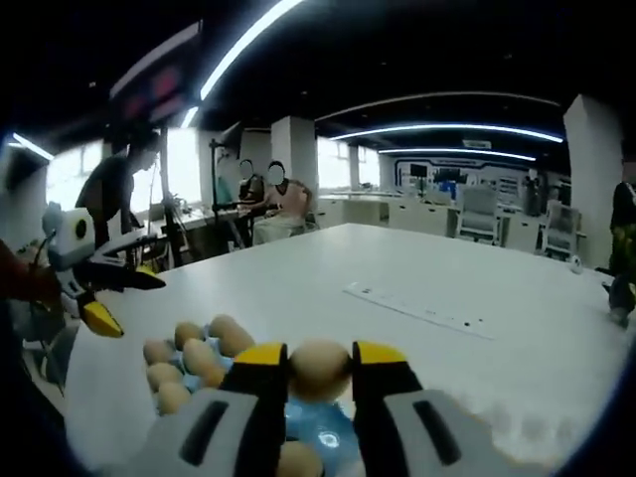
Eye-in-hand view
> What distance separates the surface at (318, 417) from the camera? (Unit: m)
Depth: 0.133 meters.
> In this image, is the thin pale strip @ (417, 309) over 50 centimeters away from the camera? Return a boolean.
False
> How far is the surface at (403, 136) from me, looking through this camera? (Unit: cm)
I'd say 544.1 centimeters.
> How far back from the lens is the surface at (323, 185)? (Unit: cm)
544.3 centimeters or so.
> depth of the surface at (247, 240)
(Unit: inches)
Close to 88.0 inches.
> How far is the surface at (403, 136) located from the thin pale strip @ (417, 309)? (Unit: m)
Best guess: 6.641 meters.
